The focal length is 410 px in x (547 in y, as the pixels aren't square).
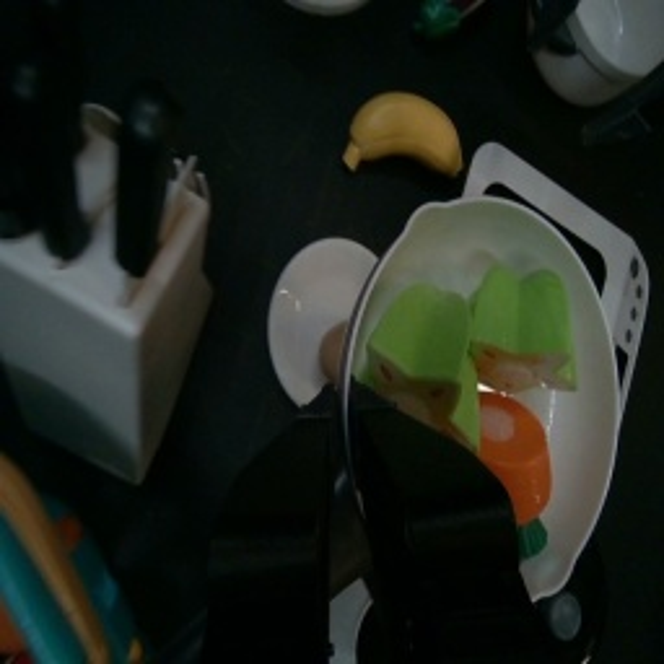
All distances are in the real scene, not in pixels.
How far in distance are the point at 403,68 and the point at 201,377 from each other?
9.96 inches

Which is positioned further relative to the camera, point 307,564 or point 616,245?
point 616,245

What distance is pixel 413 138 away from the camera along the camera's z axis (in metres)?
0.322

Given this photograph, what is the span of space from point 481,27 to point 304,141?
0.613ft

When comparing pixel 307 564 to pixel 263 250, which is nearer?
pixel 307 564

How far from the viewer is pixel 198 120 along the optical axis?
312 mm

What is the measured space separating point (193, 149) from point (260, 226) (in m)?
0.067

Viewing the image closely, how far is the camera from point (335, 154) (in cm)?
33.0

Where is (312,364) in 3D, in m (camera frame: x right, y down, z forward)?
(-0.016, 0.017, 0.309)

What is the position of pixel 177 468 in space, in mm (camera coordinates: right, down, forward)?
(-113, 72, 293)

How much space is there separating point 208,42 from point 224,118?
48 mm

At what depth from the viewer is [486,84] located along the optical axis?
1.170ft

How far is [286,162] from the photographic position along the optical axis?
0.322 metres

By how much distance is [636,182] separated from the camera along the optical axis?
0.380m

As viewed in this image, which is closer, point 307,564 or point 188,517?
point 307,564

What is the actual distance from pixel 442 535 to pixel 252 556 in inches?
1.30

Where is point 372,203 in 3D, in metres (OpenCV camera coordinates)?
(0.032, -0.081, 0.333)

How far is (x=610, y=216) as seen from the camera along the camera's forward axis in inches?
14.72

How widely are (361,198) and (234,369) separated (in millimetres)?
144

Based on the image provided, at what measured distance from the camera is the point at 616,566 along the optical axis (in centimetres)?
35.3

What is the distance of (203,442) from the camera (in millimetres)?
298
